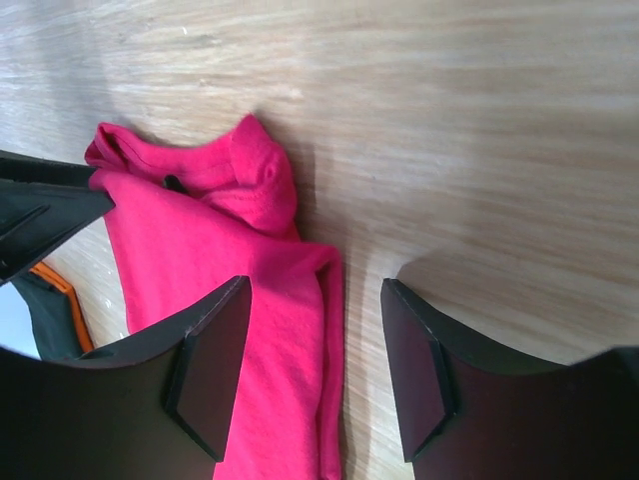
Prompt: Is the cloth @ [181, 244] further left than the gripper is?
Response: Yes

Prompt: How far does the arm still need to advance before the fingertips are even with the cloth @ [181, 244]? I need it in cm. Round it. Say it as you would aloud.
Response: Five centimetres

